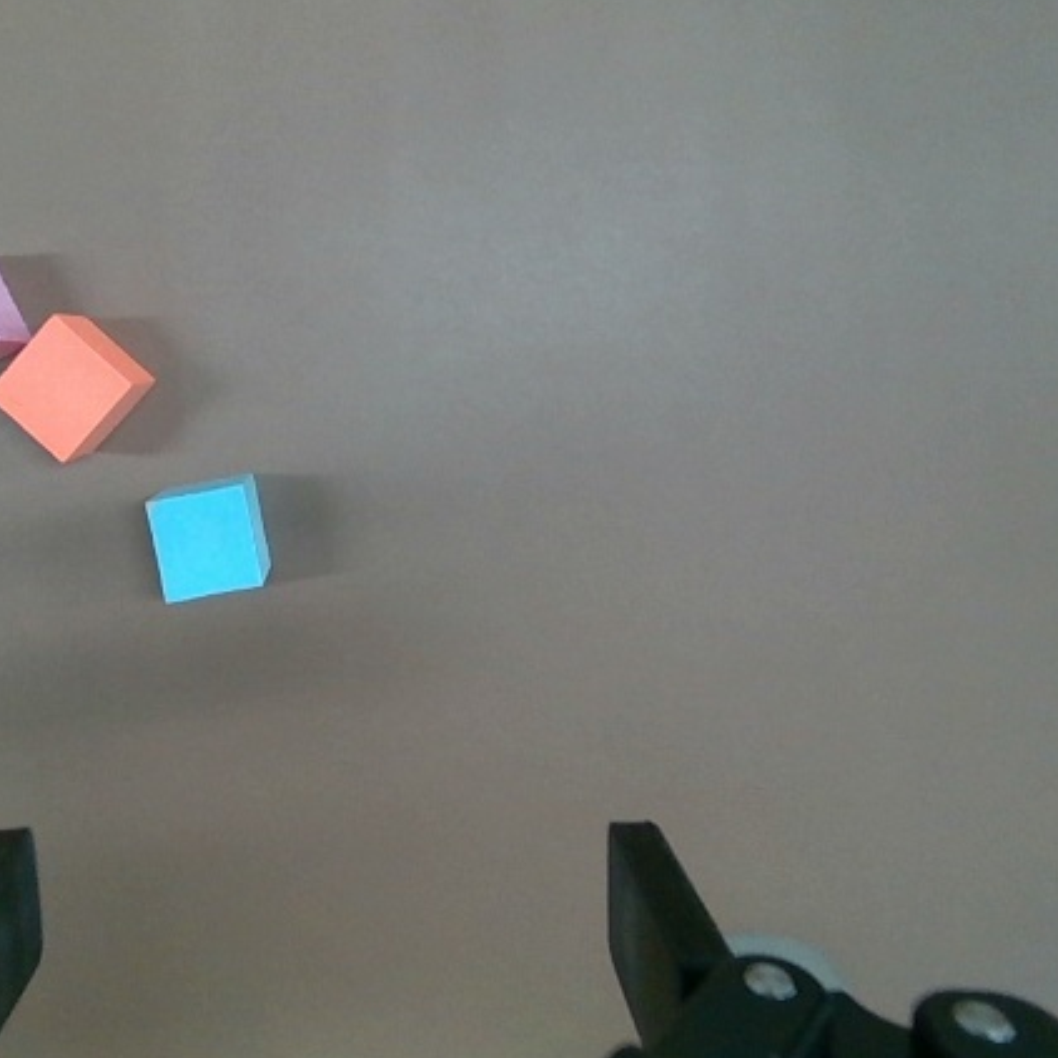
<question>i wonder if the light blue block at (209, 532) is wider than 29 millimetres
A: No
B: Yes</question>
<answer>B</answer>
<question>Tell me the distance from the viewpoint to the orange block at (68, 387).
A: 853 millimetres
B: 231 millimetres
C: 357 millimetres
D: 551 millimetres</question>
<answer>D</answer>
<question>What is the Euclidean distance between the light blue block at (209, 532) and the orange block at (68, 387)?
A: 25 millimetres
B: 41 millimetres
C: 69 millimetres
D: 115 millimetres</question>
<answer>D</answer>
